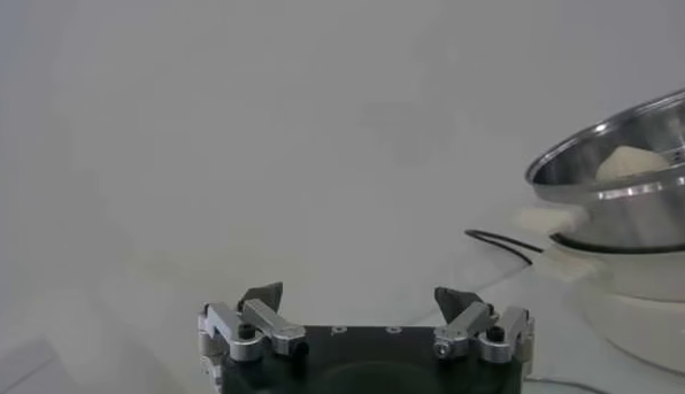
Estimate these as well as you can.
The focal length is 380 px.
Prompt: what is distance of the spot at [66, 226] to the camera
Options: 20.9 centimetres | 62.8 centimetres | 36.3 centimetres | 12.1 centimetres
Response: 62.8 centimetres

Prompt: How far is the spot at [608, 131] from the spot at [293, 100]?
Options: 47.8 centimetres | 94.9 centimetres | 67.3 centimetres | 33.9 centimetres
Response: 47.8 centimetres

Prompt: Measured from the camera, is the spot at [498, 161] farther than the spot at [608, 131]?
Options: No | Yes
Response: Yes

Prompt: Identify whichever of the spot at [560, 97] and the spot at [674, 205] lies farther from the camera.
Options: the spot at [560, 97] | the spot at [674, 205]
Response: the spot at [560, 97]

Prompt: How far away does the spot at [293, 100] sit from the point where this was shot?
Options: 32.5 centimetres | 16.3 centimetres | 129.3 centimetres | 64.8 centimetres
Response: 64.8 centimetres

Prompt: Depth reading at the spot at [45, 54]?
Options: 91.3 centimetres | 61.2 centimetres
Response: 61.2 centimetres

